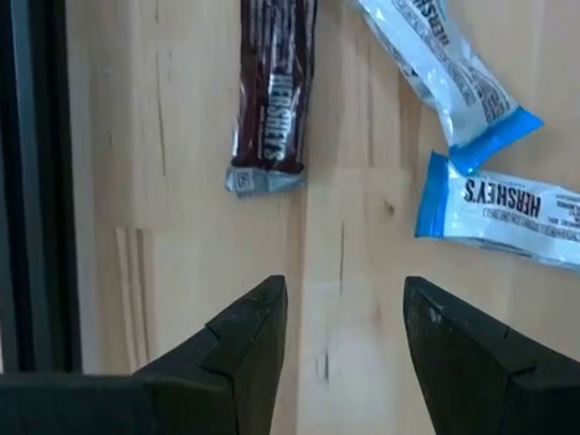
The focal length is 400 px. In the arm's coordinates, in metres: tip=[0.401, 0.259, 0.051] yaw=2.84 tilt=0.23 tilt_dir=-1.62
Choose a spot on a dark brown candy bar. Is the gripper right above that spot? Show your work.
Dark brown candy bar: at (278, 20)
Spot straight below the gripper: (346, 256)
Error right in the image: about -0.025 m
Error up in the image: about 0.087 m
Image right, in the arm's axes = (cos(yaw), sin(yaw)) = (cos(2.84), sin(2.84)) = (-0.955, 0.297)
Image up, in the arm's axes = (-sin(yaw), cos(yaw)) = (-0.297, -0.955)
Move = error right * image right + error up * image up = -0.025 * (-0.955, 0.297) + 0.087 * (-0.297, -0.955) = (-0.002, -0.091) m
Target = tip + move = (0.401, 0.259) + (-0.002, -0.091) = (0.399, 0.168) m
Distance to move = sqrt((-0.002)^2 + (-0.091)^2) = 0.091 m
Lined up (within 0.02 m)? 0.091 >= 0.02, so no
